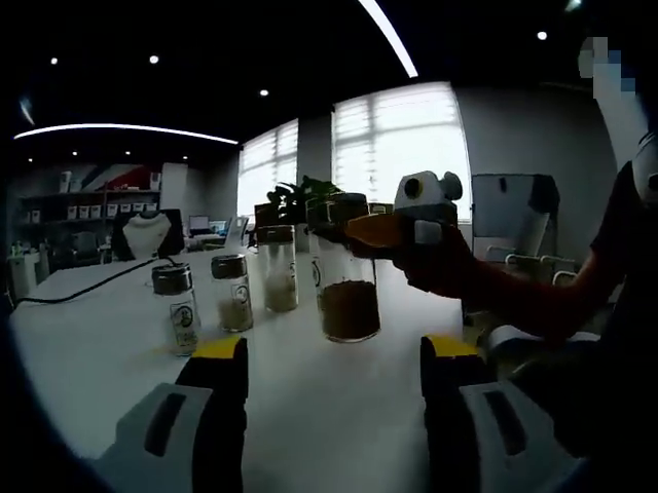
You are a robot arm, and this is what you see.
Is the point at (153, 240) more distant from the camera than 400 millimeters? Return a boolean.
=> true
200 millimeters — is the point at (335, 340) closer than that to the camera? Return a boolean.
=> true
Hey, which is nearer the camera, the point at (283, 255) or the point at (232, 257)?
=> the point at (232, 257)
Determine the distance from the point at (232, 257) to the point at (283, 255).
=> 76 millimeters
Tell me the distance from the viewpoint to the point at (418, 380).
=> 139 millimeters
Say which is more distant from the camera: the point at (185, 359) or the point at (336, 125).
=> the point at (336, 125)
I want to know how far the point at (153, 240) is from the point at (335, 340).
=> 1171 millimeters
